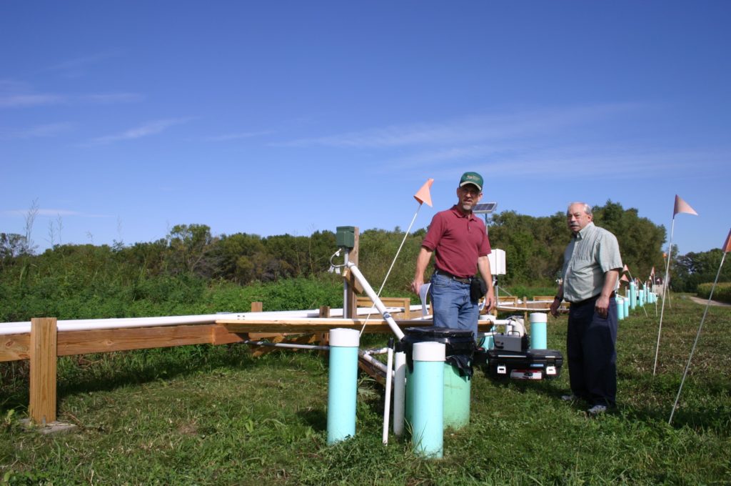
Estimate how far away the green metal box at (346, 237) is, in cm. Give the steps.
Edges: (346, 226), (346, 248)
Real size: about 24.4 cm
Size in pixels = 248 - 226 = 22 px
Focal length: about 610 px
Depth = focal length * real size / size in pixels = 610 * 24.4 / 22 = 676.5 cm
